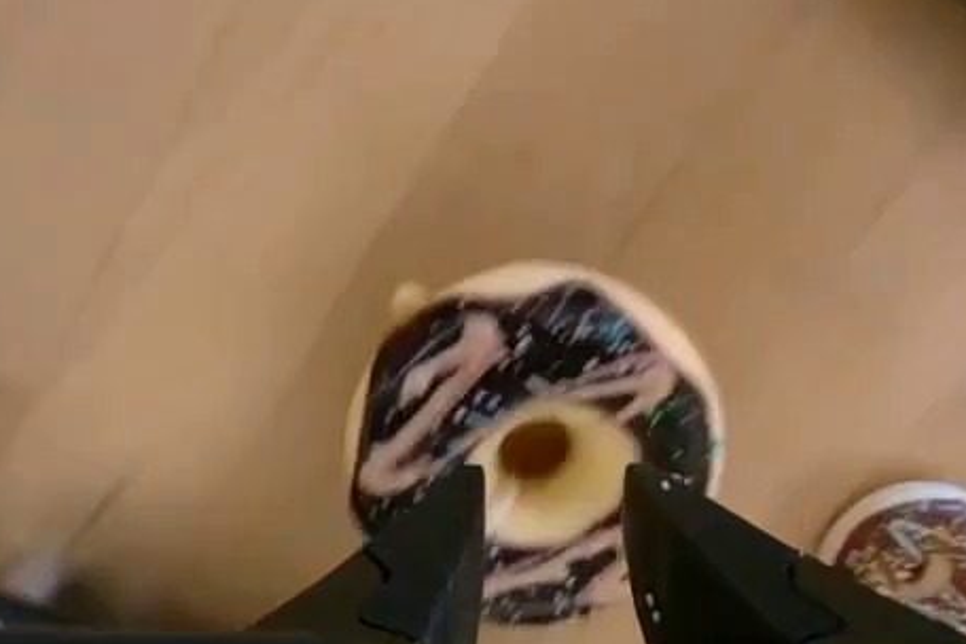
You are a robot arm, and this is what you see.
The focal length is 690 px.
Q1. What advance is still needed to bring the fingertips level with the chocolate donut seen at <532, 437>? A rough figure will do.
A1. Roughly 0.04 meters.

